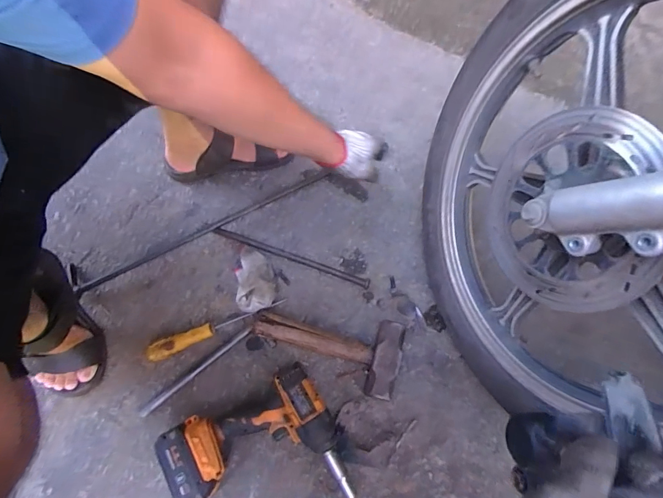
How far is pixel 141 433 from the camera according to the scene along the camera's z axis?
605mm

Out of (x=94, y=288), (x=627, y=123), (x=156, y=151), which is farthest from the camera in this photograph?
(x=156, y=151)

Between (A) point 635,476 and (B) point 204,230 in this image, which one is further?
(B) point 204,230

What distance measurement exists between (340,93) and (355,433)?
698 millimetres

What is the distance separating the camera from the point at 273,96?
15.58 inches

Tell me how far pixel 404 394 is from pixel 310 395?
163 mm

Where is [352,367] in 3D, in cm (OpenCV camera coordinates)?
(3.7, 20.4, 64.1)

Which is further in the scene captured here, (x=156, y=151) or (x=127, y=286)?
(x=156, y=151)

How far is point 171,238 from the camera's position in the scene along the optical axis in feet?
2.371

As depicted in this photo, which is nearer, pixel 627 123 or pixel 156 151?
pixel 627 123

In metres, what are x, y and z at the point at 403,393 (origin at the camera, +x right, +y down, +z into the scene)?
(0.119, 0.240, 0.622)

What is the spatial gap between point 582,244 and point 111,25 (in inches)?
16.97

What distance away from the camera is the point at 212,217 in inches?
28.85

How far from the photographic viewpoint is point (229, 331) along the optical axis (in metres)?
0.658

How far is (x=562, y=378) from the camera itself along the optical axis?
0.473 metres

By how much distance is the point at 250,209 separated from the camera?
740 millimetres

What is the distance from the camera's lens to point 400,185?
0.774 metres

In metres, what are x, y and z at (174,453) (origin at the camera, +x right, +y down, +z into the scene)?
(-0.223, 0.290, 0.528)

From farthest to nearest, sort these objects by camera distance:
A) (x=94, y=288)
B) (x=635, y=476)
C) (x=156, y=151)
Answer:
(x=156, y=151) > (x=94, y=288) > (x=635, y=476)

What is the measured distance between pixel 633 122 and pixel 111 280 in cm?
79.3

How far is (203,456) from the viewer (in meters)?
0.527

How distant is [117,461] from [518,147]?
752 millimetres

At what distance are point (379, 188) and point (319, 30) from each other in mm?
466
